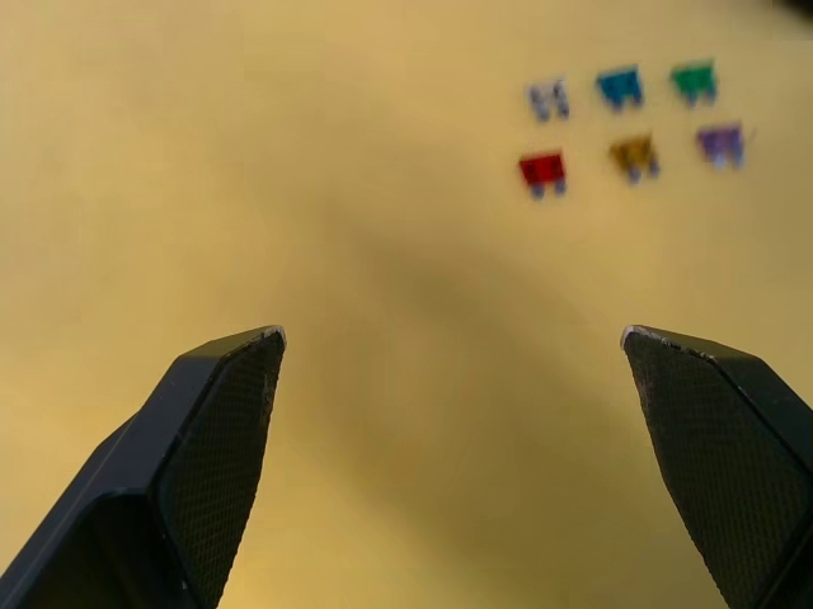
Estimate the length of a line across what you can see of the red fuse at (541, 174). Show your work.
Real size ≈ 1.7 cm
Edges: (524, 178), (564, 171)
Apparent size = √((564 − 524)² + (178 − 171)²) = 41 px
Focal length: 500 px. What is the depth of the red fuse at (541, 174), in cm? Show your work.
Depth = focal length × real size / apparent size = 500 × 1.7 / 41 = 20.7 cm
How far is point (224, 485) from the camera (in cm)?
7.2
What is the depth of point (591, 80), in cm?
22.5
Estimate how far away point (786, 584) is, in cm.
6.1
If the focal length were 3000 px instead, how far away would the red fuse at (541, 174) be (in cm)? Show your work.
Depth = focal length × real size / apparent size = 3000 × 1.7 / 41 = 124.4 cm
